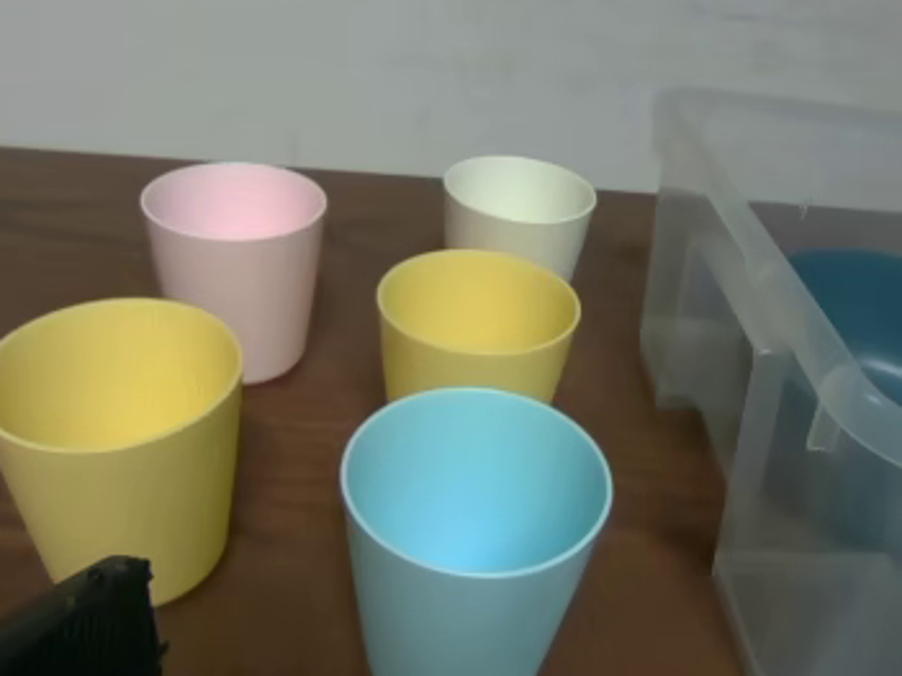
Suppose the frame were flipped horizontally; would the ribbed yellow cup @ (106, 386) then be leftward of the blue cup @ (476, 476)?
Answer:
no
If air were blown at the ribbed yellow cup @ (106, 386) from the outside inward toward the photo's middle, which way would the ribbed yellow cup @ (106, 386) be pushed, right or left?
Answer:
right
